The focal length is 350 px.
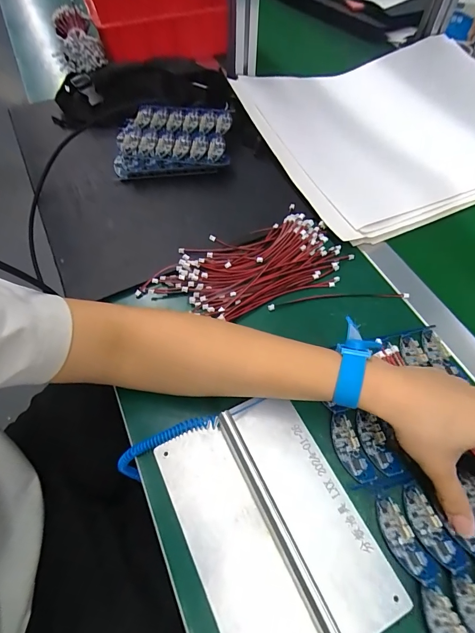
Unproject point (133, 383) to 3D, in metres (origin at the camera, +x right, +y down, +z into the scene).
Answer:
(-0.104, 0.067, 0.349)

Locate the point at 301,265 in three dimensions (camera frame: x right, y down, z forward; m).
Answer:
(0.082, -0.066, 0.452)

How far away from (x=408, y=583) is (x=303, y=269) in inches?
12.80

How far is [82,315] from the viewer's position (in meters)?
0.325

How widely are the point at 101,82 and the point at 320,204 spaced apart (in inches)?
18.03

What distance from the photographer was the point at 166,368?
33.4 cm

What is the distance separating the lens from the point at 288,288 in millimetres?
442

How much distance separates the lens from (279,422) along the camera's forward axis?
0.347 meters

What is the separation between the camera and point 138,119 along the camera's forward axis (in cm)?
58.3

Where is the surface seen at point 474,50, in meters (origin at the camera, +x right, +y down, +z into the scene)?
(0.494, -0.553, 0.730)

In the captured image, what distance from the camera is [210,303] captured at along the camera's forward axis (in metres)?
0.425

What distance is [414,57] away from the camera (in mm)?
720

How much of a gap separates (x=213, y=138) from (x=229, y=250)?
227mm

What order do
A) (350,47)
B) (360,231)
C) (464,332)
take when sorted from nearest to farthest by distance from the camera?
(464,332)
(360,231)
(350,47)

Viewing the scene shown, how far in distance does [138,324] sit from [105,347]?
4.1 cm

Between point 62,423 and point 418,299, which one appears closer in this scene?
point 418,299

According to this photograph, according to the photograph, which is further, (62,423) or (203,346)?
(62,423)

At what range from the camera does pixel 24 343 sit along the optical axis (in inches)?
10.44

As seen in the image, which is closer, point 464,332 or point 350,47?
point 464,332

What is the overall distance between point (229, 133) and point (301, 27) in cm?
67.1

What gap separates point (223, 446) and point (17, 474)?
7.71 inches

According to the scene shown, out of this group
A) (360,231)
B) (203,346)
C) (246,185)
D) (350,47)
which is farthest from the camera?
(350,47)

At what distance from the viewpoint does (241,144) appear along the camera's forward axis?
0.608m
